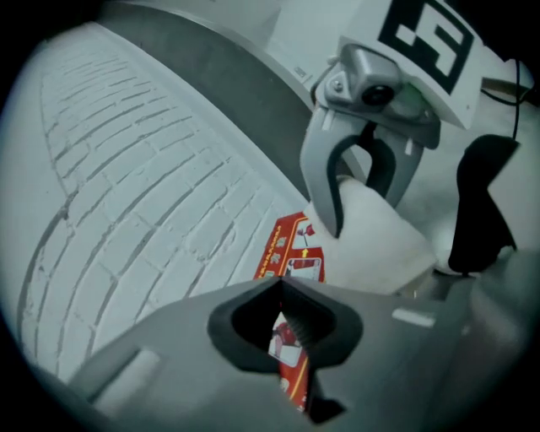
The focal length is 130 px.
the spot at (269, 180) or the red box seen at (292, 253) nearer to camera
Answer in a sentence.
When the spot at (269, 180) and the red box seen at (292, 253) are compared by distance to the camera, the closer is the red box seen at (292, 253).
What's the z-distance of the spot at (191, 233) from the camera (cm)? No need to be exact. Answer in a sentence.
The distance from the camera to the spot at (191, 233) is 23 centimetres.
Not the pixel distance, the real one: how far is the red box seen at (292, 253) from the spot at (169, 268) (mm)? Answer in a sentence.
The real-world distance between the red box seen at (292, 253) and the spot at (169, 268) is approximately 226 millimetres.
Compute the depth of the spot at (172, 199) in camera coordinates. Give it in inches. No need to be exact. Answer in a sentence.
Looking through the camera, the spot at (172, 199) is about 9 inches away.
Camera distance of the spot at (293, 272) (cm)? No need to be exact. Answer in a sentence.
Looking through the camera, the spot at (293, 272) is about 18 centimetres away.
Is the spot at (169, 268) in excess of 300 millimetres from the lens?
Nope.
